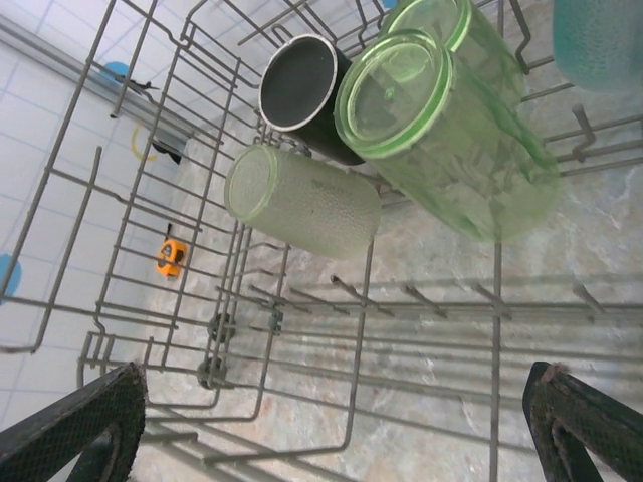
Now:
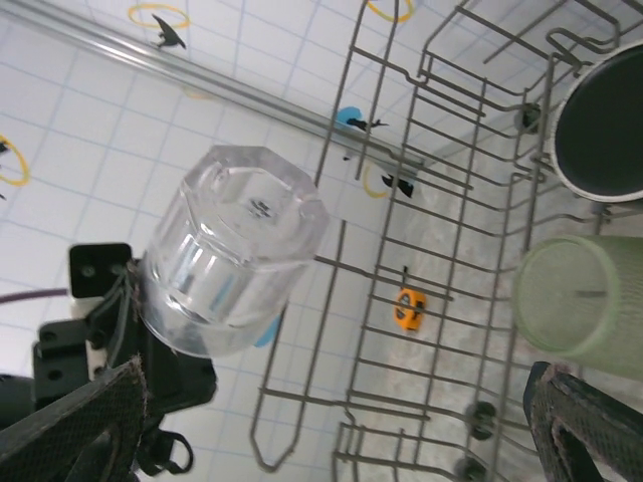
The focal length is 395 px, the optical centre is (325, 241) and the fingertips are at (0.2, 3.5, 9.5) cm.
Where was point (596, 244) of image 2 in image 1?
[270, 150]
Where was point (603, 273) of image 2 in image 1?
[270, 165]
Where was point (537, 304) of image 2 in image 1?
[238, 190]
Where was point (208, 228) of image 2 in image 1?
out of view
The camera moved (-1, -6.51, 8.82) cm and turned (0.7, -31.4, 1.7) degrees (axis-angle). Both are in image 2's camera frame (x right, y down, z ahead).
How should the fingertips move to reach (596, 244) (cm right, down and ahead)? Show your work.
Match in image 1: (270, 150)
Lens distortion: small
Without the rotation = (270, 150) rotated by (-0.7, 31.4, -1.7) degrees = (493, 147)
Disparity in x = 493 − 596 = -103 px
Pixels from centre = 493 − 325 = 168 px
Depth = (focal length × move right − pixels from centre × move ahead) / disparity = (395 × (-1) − 168 × 8.82) / (-103) = (-395 − 1481.76) / (-103) = -1876.76 / (-103) = 18.2 cm
Right of the camera = (x − centre x) × depth / focal length = (596 − 325) × 18.2 / 395 = 12.5 cm
Down from the camera = (y − centre y) × depth / focal length = (244 − 241) × 18.2 / 395 = 0.1 cm
Offset = (right, down, depth) − fingertips = (12.5, 0.1, 18.2) − (0.2, 3.5, 9.5) = (12.3, -3.4, 8.7) cm
Is that point where the fingertips would close? no
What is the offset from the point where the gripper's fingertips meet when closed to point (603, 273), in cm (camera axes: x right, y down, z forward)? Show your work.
Match in image 1: (270, 165)
Lens distortion: small
Without the rotation = (270, 165) rotated by (-0.7, 31.4, -1.7) degrees = (494, 163)
Disparity in y = 163 − 273 = -110 px
Pixels from centre = 163 − 241 = -78 px
Depth = (focal length × move down − pixels from centre × move ahead) / disparity = (395 × (-6.51) − (-78) × 8.82) / (-110) = (-2571.45 − (-687.96)) / (-110) = -1883.49 / (-110) = 17.1 cm
Right of the camera ≈ 12.2 cm
Down from the camera ≈ 1.4 cm
Offset = (right, down, depth) − fingertips = (12.2, 1.4, 17.1) − (0.2, 3.5, 9.5) = (12.0, -2.1, 7.6) cm
Is that point where the fingertips would close? no
